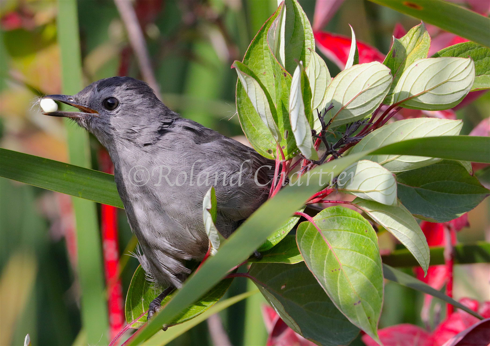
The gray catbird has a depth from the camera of 17.8 centimeters.
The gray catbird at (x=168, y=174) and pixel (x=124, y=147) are 2.9 centimeters apart.
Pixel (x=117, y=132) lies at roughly 20.2 centimeters from the camera.
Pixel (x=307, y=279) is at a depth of 15.8 centimeters.
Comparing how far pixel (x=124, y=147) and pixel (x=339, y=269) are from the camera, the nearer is pixel (x=339, y=269).
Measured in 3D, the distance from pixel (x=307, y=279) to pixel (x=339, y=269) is 3.3 centimeters.
